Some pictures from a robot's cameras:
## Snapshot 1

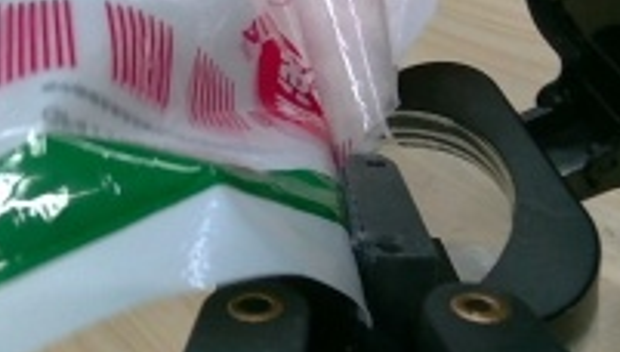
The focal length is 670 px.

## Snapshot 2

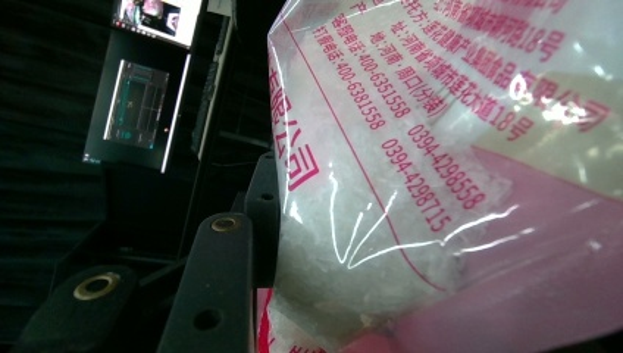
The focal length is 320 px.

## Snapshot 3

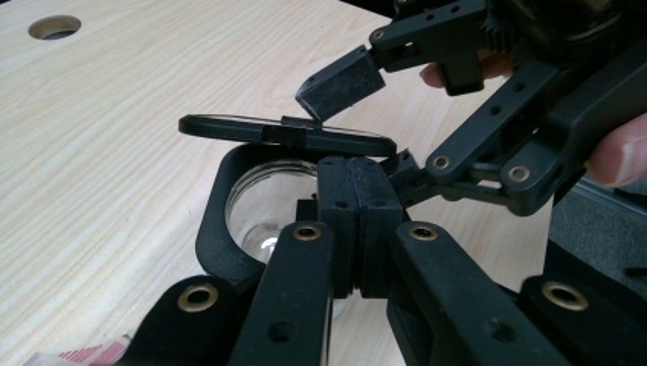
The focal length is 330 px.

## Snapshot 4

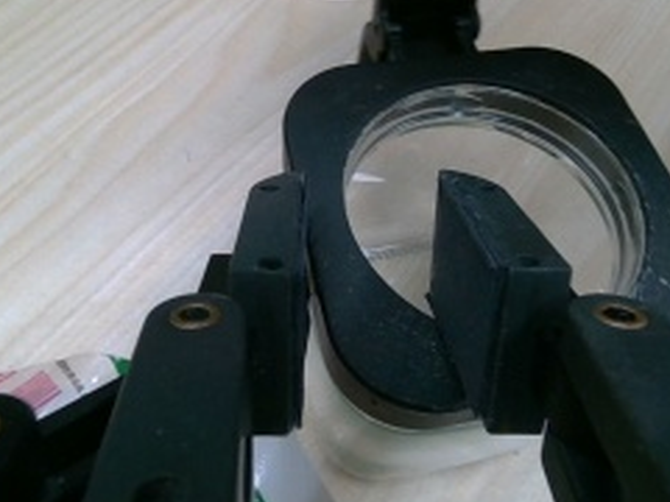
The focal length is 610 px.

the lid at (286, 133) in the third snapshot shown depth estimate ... 0.144 m
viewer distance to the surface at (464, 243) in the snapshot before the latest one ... 0.244 m
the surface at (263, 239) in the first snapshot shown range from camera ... 0.077 m
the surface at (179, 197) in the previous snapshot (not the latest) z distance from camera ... 0.246 m
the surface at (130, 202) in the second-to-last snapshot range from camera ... 0.240 m
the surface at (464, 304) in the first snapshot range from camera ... 0.074 m
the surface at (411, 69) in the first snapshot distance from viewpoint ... 0.166 m
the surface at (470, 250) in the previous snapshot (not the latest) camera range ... 0.240 m
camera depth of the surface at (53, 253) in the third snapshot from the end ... 1.800 m
